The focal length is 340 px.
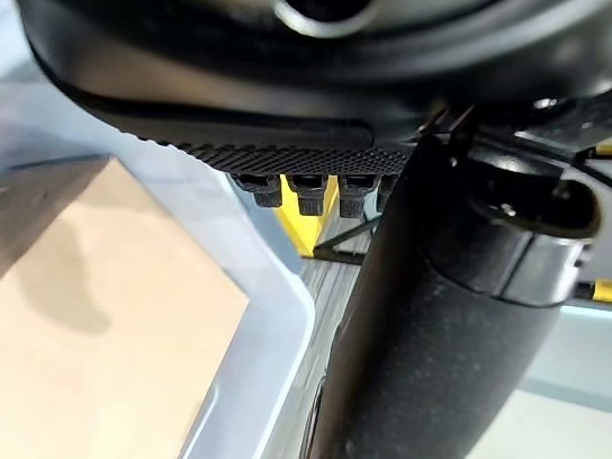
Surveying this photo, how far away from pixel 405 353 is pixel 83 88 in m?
0.073

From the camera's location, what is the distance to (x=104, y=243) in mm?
293

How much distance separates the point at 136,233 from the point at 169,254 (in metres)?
0.042

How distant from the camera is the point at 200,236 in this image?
0.363m

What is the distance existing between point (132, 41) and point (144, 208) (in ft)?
0.960

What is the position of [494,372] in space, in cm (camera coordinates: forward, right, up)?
(6.1, 3.6, -2.8)

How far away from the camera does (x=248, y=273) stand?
0.412m

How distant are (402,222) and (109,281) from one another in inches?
11.98

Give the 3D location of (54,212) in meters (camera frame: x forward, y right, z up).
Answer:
(0.266, -0.184, 0.012)

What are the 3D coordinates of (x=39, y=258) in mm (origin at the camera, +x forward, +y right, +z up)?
(255, -187, -21)

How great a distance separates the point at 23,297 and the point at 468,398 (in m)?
0.294

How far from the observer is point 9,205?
284 millimetres

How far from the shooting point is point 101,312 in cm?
29.8

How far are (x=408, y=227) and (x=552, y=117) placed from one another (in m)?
0.029

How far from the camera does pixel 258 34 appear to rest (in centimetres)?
5.0

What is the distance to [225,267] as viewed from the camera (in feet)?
1.341

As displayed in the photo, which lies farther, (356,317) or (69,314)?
(69,314)

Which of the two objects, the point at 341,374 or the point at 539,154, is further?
the point at 341,374

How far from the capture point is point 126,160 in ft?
0.951

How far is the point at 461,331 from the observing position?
5.8cm

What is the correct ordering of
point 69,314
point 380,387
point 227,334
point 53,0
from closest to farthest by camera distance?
point 53,0 < point 380,387 < point 69,314 < point 227,334

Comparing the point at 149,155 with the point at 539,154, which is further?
the point at 149,155

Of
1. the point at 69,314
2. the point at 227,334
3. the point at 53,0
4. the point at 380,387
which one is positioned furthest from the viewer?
the point at 227,334
